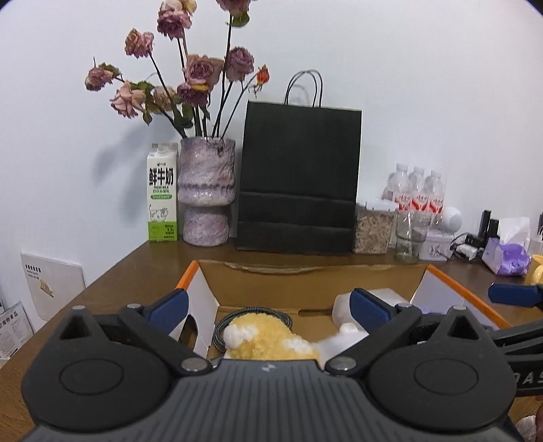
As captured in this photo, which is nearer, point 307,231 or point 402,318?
point 402,318

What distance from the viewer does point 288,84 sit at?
22.66 inches

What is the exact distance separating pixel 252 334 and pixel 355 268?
0.618 feet

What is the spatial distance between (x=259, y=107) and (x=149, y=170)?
0.29 meters

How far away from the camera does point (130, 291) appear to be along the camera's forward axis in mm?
342

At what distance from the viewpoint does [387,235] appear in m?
0.56

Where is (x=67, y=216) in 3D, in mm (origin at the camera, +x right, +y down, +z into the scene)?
(-694, -40, 664)

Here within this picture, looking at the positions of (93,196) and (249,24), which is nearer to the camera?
(249,24)

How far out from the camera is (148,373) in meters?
0.05

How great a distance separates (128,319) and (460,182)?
2.893 ft

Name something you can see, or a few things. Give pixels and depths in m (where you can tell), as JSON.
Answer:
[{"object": "coiled cable", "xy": [222, 326]}, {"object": "black paper bag", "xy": [299, 177], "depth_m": 0.529}, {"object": "yellow plush toy", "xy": [268, 335], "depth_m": 0.170}, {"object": "open cardboard box", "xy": [305, 275], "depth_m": 0.314}, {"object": "green-and-white milk carton", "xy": [162, 194], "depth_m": 0.550}]

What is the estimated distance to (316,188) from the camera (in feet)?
1.75

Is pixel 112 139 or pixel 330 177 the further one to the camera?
pixel 112 139

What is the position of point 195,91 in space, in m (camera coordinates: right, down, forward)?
(-0.135, -0.247, 0.400)

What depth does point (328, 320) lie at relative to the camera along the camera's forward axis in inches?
12.20

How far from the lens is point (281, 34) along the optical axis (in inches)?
21.12

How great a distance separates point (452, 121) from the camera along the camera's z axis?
0.58 metres

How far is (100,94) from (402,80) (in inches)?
35.41
